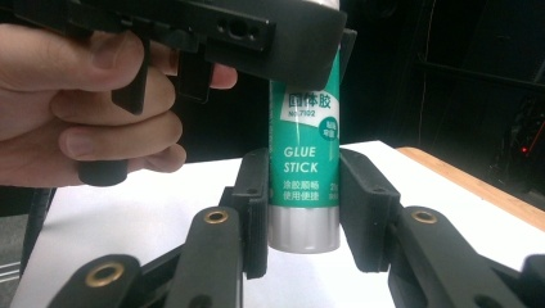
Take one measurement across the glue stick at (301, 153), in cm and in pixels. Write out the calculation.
True size ~ 2.2 cm
Edge pixels: (270, 153), (338, 153)
Apparent size = 338 - 270 = 68 px
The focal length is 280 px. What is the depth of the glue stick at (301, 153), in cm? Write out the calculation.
Distance from the camera = focal length * true size / apparent size = 280 * 2.2 / 68 = 9.1 cm
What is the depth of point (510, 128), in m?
1.545
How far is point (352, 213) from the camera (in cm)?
8.0
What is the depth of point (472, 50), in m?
1.123
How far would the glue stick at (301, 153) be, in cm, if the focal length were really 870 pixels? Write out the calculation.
Distance from the camera = focal length * true size / apparent size = 870 * 2.2 / 68 = 28.1 cm
